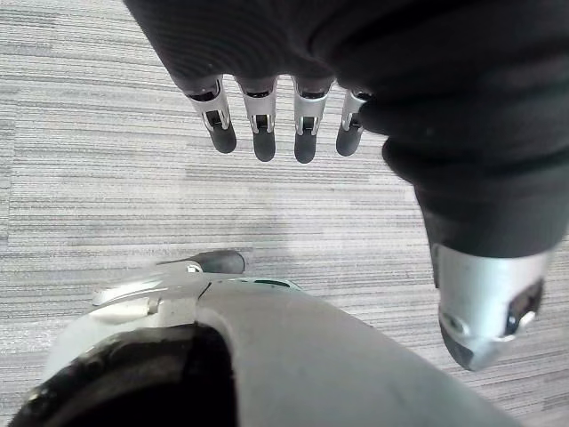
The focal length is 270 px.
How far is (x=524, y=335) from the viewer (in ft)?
2.396

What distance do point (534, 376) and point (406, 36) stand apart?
40.93 inches

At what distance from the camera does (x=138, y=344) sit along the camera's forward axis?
4.26 inches

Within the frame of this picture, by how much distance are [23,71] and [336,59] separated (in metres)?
0.754

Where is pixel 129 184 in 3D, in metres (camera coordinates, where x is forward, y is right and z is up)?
(0.549, -0.330, 0.074)

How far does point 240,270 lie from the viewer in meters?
0.567

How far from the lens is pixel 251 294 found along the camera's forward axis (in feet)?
0.458

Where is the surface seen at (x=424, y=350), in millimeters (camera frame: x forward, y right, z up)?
(656, 320, -311)

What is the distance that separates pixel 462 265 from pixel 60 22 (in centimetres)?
81.2

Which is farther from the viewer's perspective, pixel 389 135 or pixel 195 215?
pixel 195 215

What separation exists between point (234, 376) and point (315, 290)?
1.746 ft

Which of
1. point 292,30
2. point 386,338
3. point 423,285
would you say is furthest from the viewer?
point 423,285

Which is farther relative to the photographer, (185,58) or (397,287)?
(397,287)

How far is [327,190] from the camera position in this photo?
638mm

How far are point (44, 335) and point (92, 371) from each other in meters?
0.584

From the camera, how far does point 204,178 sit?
579 mm

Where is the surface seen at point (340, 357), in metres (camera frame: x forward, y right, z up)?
(0.092, 0.016, -0.046)

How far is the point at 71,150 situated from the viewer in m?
0.530

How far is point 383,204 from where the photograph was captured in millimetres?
669

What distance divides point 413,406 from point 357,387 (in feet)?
0.051

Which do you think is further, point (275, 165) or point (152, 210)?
point (275, 165)

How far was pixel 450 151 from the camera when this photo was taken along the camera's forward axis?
0.061m

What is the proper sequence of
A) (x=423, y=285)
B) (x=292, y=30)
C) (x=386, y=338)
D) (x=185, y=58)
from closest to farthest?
(x=292, y=30) < (x=185, y=58) < (x=386, y=338) < (x=423, y=285)
